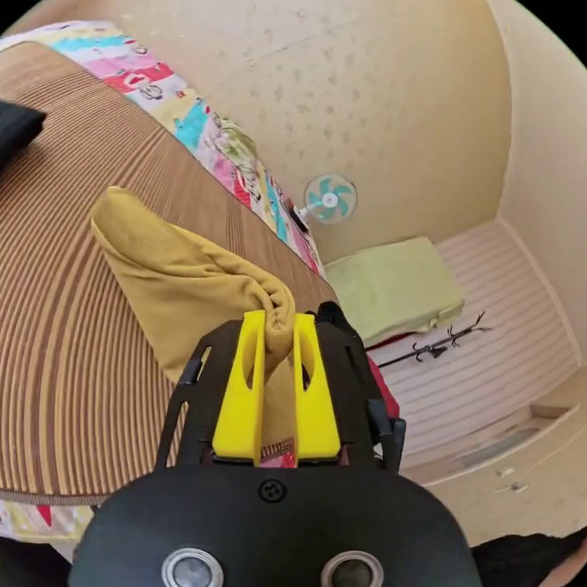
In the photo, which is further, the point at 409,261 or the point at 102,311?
the point at 409,261

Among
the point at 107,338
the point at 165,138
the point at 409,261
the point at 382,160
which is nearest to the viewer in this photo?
the point at 107,338

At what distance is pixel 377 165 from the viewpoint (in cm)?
168.8

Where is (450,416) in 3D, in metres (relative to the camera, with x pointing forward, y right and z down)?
(1.872, 1.802, 1.317)

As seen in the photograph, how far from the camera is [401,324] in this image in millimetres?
2172

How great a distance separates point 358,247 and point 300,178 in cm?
109.1

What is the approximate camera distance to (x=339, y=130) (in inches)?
55.55

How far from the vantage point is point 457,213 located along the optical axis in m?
2.225

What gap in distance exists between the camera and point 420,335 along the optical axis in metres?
2.312

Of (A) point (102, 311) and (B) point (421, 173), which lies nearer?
(A) point (102, 311)

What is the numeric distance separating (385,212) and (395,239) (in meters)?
0.454

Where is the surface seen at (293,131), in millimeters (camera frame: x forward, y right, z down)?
(1373, 16, -1176)

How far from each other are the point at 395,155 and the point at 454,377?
2.351 meters

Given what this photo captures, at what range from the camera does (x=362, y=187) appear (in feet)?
6.079

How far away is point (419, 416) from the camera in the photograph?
2.032 metres

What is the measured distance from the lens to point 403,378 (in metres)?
2.249

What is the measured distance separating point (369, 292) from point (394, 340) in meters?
0.683

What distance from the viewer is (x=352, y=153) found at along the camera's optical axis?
1579 millimetres

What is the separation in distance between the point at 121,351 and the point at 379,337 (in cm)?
237.3

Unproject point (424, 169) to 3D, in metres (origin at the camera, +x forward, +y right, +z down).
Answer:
(1.745, 1.257, -1.212)

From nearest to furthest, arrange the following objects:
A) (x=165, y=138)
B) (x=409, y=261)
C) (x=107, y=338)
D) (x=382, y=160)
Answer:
1. (x=107, y=338)
2. (x=165, y=138)
3. (x=382, y=160)
4. (x=409, y=261)

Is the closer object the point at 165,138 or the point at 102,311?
the point at 102,311

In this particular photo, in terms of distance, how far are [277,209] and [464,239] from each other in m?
2.704
